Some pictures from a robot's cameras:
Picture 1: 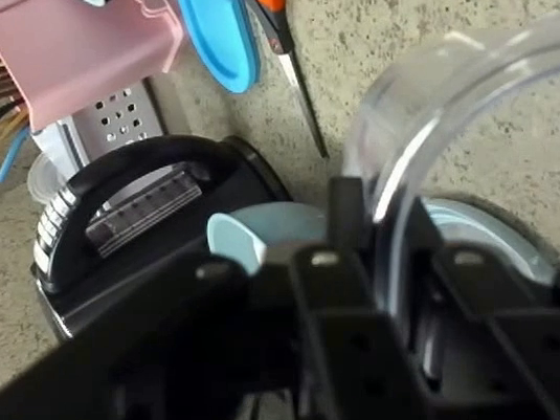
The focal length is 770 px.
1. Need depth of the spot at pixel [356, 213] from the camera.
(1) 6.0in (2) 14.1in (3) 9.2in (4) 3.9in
(1)
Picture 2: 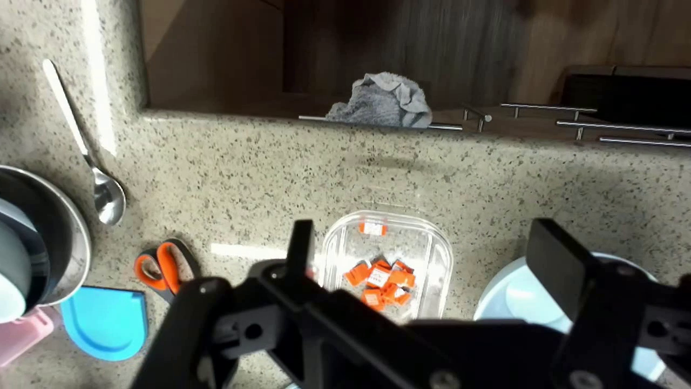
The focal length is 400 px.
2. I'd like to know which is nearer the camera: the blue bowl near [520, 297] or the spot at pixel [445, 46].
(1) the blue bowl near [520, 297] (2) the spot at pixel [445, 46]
(1)
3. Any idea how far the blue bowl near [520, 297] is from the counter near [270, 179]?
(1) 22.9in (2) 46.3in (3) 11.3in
(3)
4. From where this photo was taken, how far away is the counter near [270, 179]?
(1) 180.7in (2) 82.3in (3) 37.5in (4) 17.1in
(4)
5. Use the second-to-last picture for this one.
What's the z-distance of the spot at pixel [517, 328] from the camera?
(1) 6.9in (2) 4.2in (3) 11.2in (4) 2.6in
(2)
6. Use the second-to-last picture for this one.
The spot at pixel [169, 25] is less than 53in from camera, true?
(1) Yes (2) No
(1)
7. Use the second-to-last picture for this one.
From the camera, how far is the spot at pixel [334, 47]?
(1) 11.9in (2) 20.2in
(2)
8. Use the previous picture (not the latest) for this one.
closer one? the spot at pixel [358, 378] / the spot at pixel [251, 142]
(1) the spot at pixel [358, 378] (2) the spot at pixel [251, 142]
(1)
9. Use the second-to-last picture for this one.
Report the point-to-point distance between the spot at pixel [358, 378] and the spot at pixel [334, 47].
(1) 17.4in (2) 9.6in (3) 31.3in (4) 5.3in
(1)
